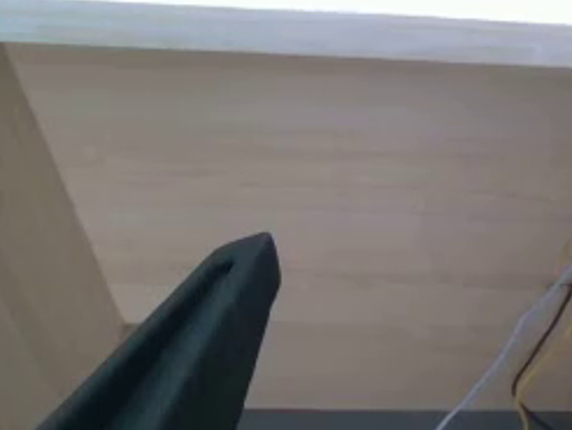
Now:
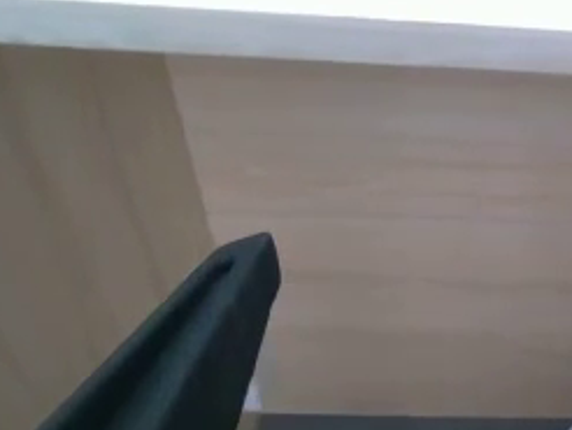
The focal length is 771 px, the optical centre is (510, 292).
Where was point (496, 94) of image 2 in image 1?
[345, 82]
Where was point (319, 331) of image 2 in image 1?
hidden
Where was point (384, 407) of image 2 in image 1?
[286, 400]
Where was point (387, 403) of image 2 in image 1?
[287, 395]
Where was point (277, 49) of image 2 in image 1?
out of view
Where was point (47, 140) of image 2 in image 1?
out of view
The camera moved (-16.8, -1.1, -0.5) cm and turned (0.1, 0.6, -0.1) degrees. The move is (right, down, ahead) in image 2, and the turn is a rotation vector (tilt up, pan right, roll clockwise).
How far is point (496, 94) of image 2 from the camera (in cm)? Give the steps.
In image 1: (345, 82)
Lens distortion: small
Without the rotation = (345, 82) rotated by (-0.1, -0.6, 0.1) degrees = (337, 83)
Shift in x = 337 - 496 = -159 px
Pixels from centre = 337 - 510 = -173 px
Depth = (focal length * move right - pixels from centre * move ahead) / shift = (771 * (-16.8) - (-173) * (-0.5)) / (-159) = (-12952.8 - 86.5) / (-159) = -13039.3 / (-159) = 82.0 cm
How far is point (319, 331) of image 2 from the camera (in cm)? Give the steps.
In image 1: hidden, so can't triangulate
Depth ~ 107.9 cm
